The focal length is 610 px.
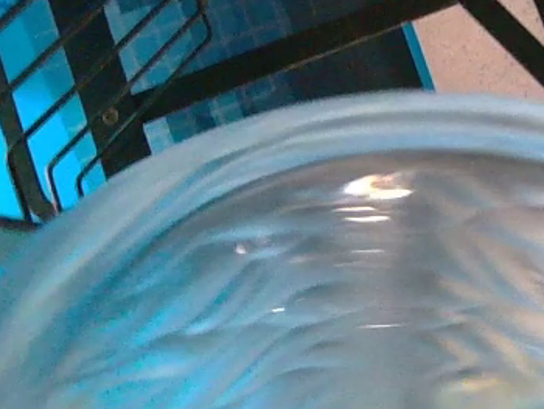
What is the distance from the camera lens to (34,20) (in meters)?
0.719

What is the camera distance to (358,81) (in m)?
0.724

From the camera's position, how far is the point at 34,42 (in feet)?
2.365

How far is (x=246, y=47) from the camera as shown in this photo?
72.2 cm

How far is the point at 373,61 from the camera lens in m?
0.722
